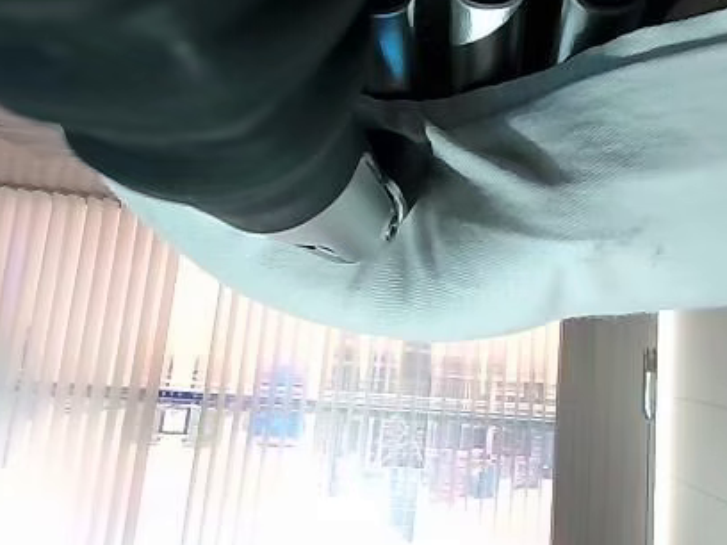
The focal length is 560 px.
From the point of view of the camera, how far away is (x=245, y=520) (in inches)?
73.11

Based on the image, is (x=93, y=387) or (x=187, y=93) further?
(x=93, y=387)

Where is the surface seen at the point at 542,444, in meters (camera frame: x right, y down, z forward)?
(0.633, 0.608, 1.957)

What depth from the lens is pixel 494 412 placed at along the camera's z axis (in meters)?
1.961

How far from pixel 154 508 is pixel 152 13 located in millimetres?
2004

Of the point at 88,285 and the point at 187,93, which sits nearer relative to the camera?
the point at 187,93

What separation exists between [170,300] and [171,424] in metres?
0.399

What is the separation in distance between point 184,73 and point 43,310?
2.008m

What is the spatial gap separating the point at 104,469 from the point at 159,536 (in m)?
0.274

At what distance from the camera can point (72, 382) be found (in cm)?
185.5

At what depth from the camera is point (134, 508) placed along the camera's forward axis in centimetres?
183.7

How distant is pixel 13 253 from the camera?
188.3cm

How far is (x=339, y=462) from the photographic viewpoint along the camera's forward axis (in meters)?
1.896

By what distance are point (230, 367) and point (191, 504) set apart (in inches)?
17.38

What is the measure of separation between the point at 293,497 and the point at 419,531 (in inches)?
17.22

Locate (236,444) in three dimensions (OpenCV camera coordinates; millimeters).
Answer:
(-409, 559, 1874)

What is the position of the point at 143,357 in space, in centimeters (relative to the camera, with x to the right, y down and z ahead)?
(-70.0, 27.2, 187.3)

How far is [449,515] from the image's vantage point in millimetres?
1904

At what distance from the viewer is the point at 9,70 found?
11.9 centimetres

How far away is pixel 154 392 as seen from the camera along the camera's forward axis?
6.122 ft

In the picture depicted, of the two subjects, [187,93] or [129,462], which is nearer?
[187,93]
